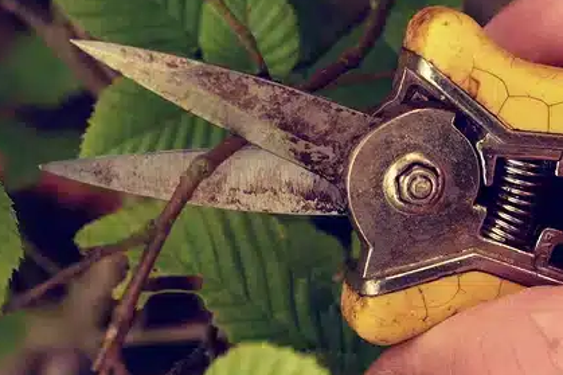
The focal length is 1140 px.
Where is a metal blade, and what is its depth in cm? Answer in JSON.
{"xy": [217, 188], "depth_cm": 19.7}
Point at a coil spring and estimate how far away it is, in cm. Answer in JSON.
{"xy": [516, 202], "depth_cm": 20.9}
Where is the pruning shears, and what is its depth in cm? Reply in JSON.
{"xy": [441, 168], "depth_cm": 20.2}
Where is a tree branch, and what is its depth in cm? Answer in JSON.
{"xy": [206, 168], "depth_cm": 18.2}
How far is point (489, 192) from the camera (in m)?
0.21
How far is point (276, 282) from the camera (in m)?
0.21
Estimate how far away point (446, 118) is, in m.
0.20
